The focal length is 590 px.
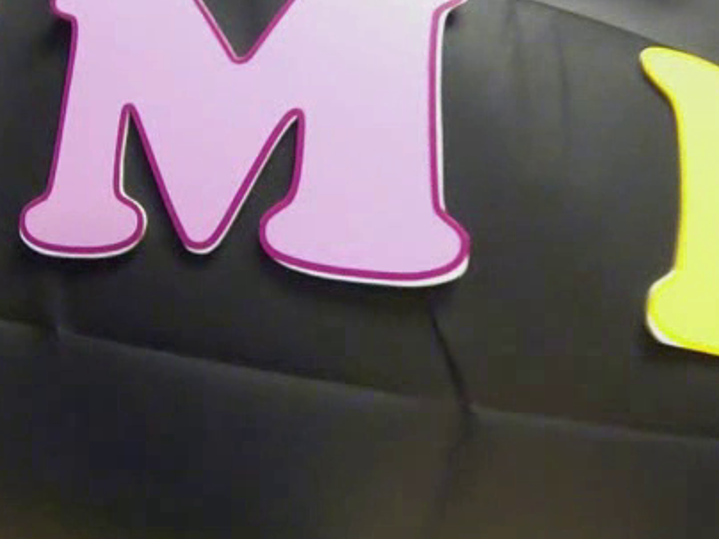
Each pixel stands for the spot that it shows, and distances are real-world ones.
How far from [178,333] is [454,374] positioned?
0.212 metres

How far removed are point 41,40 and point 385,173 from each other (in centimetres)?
32.5

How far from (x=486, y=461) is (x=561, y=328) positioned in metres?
0.131

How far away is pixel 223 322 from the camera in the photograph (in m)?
0.410

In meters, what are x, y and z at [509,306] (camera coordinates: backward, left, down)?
(-0.419, -0.115, 0.028)

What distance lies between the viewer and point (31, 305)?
0.402 metres

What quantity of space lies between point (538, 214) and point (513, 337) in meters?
0.107

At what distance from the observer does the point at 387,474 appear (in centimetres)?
41.6

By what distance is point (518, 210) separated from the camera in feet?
1.383

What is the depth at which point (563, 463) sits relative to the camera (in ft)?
1.387

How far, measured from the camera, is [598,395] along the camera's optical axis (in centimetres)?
42.4

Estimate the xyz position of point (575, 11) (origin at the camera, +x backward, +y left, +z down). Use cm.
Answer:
(-44.5, -21.6, -27.2)

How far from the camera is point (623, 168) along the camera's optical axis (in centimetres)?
43.2

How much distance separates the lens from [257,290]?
0.411 metres

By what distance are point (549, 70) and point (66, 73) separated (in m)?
0.399

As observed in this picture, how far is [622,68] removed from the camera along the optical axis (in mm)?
442

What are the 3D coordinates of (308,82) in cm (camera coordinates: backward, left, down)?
(-41.3, 3.1, -16.3)

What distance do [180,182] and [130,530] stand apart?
335mm
